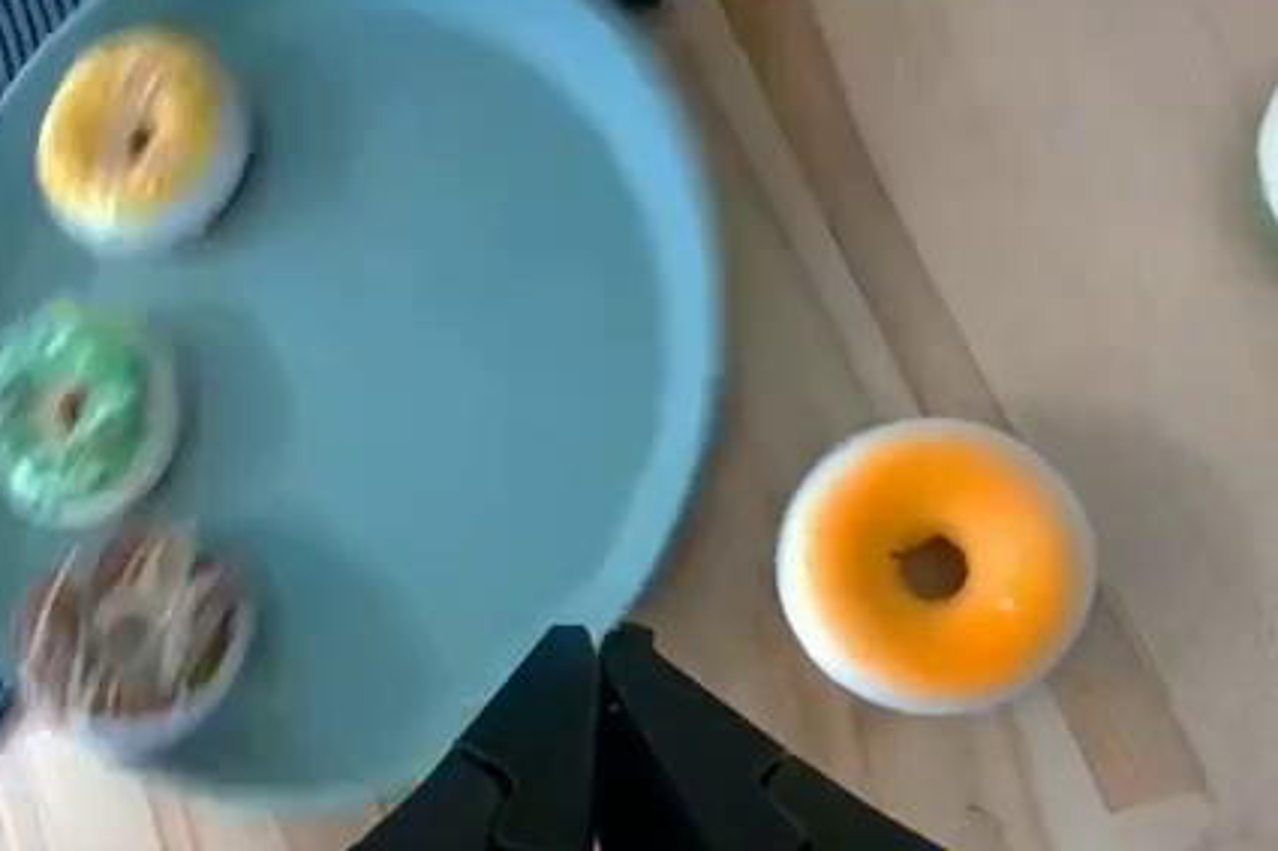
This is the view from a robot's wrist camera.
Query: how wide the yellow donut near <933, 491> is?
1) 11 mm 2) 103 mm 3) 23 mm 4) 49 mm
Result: 4) 49 mm
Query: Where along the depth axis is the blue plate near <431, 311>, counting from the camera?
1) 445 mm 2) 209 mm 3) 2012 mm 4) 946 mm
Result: 2) 209 mm
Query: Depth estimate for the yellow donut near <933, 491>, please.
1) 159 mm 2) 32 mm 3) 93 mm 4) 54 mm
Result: 1) 159 mm
